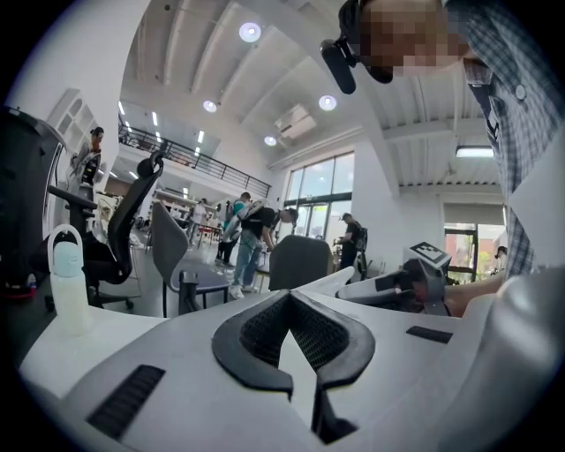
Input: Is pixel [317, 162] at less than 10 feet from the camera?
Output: Nope.
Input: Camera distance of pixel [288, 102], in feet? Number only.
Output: 12.1
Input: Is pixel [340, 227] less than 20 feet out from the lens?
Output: Yep.
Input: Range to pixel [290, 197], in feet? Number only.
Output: 19.2
